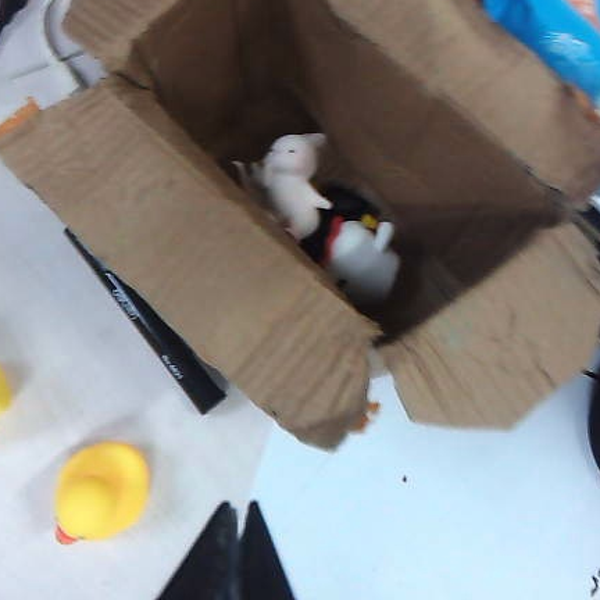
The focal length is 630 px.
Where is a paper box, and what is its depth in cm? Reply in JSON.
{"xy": [236, 43], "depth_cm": 35.5}
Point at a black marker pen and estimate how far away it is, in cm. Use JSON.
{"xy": [181, 363], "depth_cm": 35.7}
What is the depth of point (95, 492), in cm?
30.0
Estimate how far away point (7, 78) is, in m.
0.418
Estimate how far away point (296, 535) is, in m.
0.350
